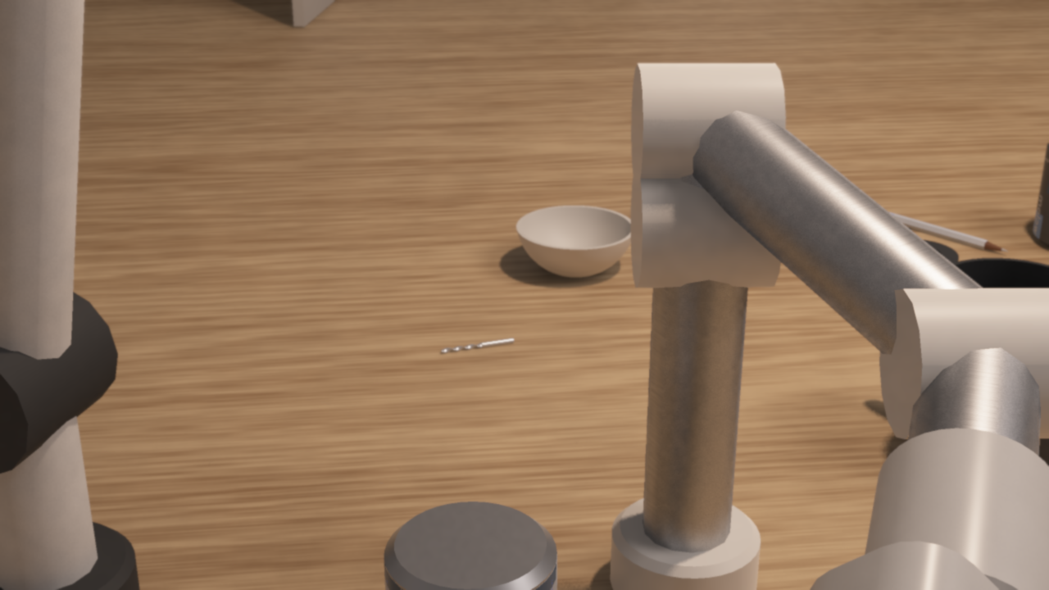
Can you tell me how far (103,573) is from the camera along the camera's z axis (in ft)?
2.184

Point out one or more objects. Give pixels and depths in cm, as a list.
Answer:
- pencil (947, 233): 113.6 cm

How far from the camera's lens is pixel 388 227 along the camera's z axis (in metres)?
1.161

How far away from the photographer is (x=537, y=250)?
1046mm

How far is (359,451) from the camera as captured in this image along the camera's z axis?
835mm

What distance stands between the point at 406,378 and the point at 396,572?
0.399m

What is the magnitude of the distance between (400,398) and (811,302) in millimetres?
323

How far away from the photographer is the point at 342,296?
40.82 inches

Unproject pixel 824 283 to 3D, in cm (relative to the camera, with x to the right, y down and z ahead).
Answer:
(11.8, -0.4, 55.5)

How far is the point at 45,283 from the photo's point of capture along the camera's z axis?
23.27 inches

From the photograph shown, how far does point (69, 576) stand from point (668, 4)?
140.8 centimetres

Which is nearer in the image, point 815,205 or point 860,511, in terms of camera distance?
point 815,205

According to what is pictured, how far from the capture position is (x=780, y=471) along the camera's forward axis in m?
0.816

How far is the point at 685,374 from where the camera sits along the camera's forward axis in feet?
2.111

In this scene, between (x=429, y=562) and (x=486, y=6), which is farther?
(x=486, y=6)

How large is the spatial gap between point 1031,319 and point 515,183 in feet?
2.581

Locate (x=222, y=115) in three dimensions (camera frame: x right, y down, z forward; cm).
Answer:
(-30.8, -18.2, 143.9)

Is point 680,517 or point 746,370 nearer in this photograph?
point 680,517
